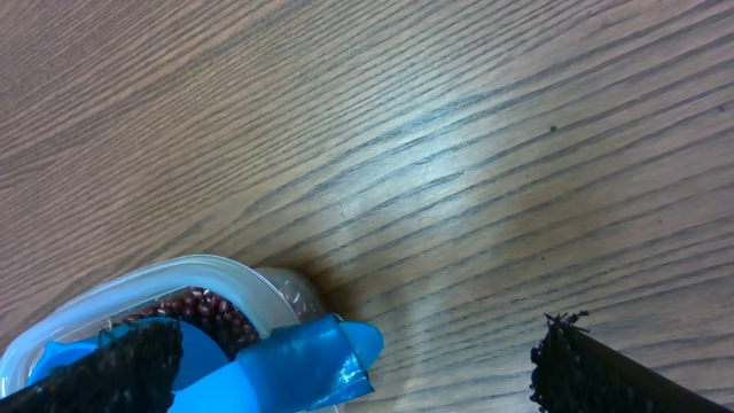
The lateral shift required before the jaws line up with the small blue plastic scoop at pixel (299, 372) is 1.9 centimetres left.
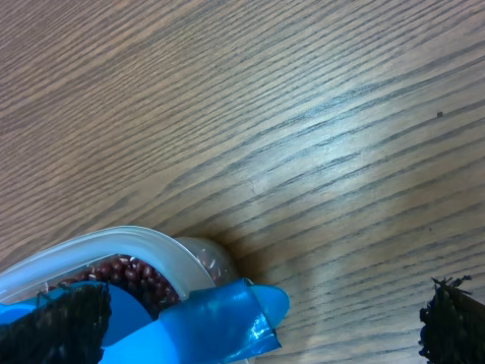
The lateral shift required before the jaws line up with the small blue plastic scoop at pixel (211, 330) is 2.1 centimetres left.
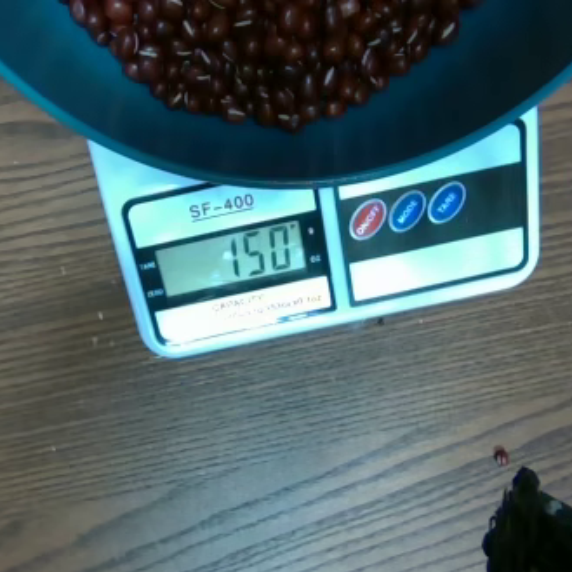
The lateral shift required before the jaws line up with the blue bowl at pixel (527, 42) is 6.9 centimetres right.
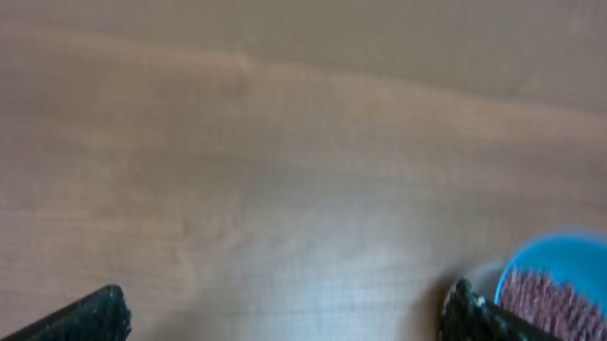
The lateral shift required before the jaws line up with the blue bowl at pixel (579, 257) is 23.8 centimetres right.
